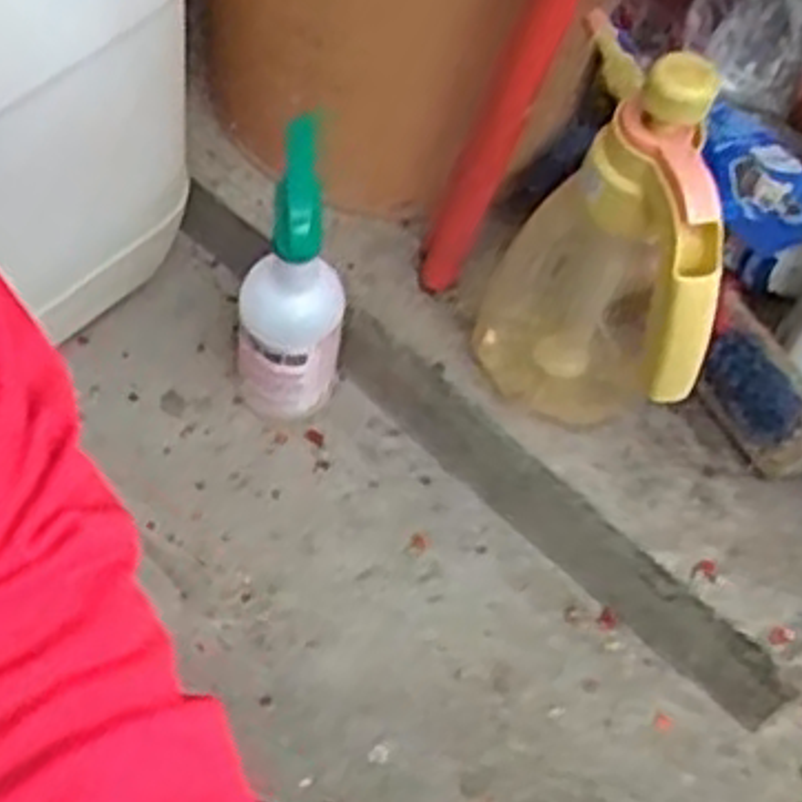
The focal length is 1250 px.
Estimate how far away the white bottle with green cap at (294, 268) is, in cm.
86.5
